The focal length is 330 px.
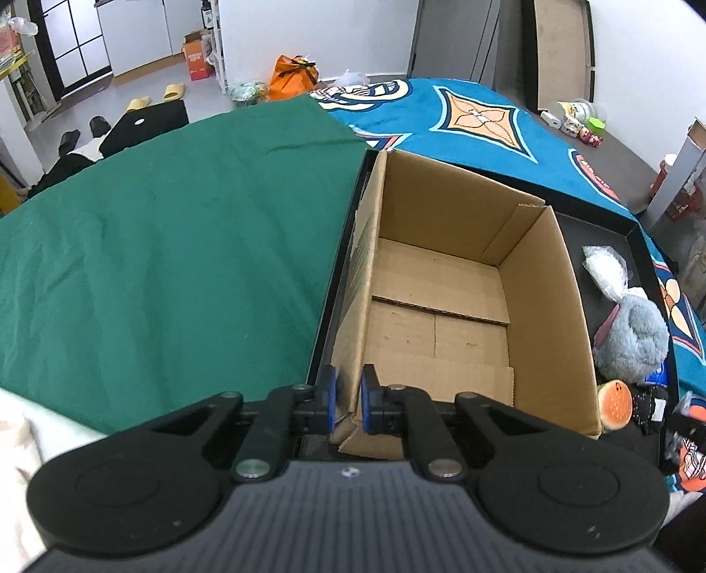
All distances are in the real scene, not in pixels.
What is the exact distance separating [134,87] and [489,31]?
205.0 centimetres

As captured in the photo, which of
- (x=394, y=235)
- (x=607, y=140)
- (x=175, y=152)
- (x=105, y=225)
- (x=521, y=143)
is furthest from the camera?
(x=607, y=140)

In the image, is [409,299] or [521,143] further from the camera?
[521,143]

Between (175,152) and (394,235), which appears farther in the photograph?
(175,152)

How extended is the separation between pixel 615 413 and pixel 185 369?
36.4 cm

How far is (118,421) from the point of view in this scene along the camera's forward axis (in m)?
0.208

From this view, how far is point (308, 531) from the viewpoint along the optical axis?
43 millimetres

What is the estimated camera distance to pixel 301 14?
0.971 meters

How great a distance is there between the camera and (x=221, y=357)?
0.811ft

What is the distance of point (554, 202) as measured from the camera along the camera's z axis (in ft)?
1.096

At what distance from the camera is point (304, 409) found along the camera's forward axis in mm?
94

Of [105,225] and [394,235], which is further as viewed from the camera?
[105,225]

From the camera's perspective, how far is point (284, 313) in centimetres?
27.0

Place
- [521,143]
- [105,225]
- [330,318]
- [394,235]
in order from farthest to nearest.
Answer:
1. [521,143]
2. [105,225]
3. [394,235]
4. [330,318]

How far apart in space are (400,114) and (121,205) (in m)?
0.421

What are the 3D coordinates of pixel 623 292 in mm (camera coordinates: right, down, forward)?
(290, -1, 256)

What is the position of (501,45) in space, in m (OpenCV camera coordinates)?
(0.338, -0.550, 0.511)

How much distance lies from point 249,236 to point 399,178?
162 mm

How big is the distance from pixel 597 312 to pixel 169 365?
41.9 cm

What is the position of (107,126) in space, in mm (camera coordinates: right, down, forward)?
(-1201, -835, 1146)

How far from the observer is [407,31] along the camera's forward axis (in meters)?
1.166

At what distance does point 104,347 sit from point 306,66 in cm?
119.0

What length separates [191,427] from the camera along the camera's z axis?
7.8 centimetres
